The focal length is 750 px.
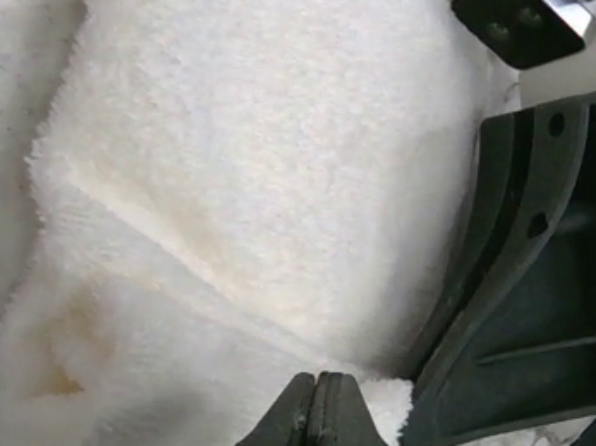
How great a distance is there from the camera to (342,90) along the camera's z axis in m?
0.228

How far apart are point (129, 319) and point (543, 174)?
0.135 m

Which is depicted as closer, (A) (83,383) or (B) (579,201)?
(A) (83,383)

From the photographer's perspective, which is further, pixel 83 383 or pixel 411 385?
pixel 411 385

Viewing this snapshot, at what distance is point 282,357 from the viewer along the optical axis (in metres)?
0.208

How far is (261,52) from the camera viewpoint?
20.7cm

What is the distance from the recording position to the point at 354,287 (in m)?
0.236

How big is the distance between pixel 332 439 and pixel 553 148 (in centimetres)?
16.0

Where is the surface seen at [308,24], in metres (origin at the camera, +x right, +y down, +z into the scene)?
(0.003, -0.056, 0.218)

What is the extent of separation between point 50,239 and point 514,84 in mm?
196

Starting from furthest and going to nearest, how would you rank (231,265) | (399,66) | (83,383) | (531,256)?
(399,66) → (531,256) → (231,265) → (83,383)

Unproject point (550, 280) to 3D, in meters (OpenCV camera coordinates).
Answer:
(0.081, 0.018, 0.232)

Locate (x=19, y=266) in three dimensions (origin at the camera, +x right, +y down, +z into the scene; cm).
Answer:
(-6.6, 1.1, 18.2)

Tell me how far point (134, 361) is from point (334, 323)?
0.239ft

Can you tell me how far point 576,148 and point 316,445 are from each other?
0.157m

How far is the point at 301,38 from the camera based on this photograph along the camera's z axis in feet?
0.711

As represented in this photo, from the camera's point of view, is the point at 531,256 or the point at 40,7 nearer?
the point at 40,7

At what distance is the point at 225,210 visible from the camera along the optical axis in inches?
7.91

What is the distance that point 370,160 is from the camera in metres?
0.239

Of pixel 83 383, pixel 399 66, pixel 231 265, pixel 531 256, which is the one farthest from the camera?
pixel 399 66

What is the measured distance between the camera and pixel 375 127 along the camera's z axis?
0.238m

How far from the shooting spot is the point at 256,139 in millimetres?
207
